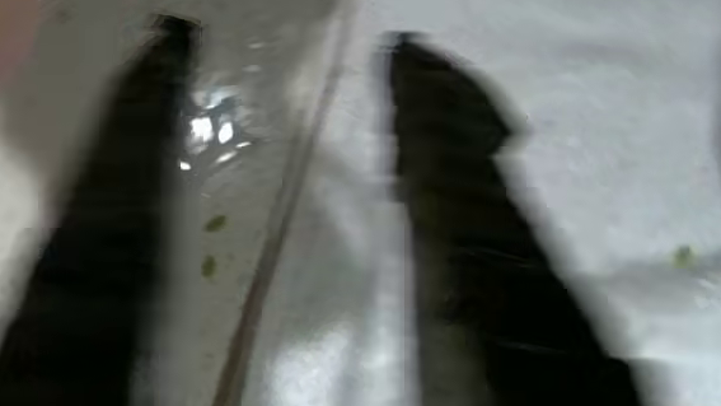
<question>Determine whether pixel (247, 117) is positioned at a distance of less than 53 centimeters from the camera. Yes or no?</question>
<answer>yes</answer>
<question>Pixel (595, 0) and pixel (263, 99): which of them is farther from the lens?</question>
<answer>pixel (595, 0)</answer>
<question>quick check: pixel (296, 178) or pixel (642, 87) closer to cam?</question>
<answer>pixel (296, 178)</answer>
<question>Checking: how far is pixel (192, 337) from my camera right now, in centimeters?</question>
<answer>29.3 centimeters</answer>
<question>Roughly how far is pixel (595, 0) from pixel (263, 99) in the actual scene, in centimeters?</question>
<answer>12.8 centimeters</answer>
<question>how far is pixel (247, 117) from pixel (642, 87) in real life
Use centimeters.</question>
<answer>15.7 centimeters</answer>
